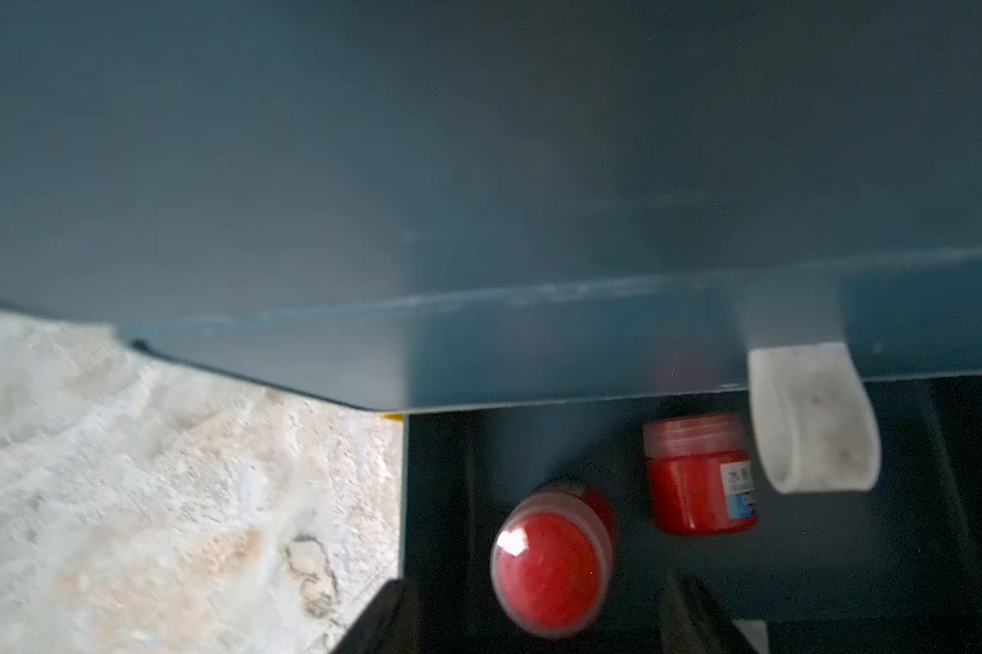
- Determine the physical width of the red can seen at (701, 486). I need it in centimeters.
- 3.1cm.
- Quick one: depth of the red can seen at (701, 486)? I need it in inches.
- 5.8in.
